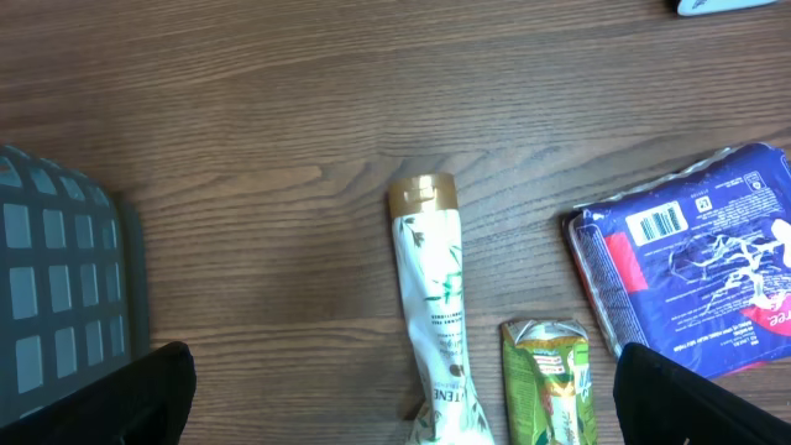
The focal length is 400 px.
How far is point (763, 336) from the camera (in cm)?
23.9
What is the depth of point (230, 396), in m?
0.32
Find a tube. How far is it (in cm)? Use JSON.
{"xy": [451, 422], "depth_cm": 24.8}
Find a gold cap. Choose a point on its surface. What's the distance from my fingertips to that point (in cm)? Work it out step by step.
Where the fingertips would meet: at (392, 366), depth ~ 9.5 cm
Gold cap: at (422, 193), depth ~ 26.8 cm
Ahead = object depth - fingertip depth = 26.8 - 9.5 = 17.3 cm
Right of the fingertips ~ 1.8 cm
Down from the fingertips ~ -5.4 cm
Distance = sqrt(ahead**2 + right**2 + down**2) = sqrt(17.3**2 + 1.8**2 + (-5.4)**2) = 18.2 cm
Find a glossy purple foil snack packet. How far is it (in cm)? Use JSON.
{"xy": [680, 242], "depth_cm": 24.3}
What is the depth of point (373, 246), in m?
0.31
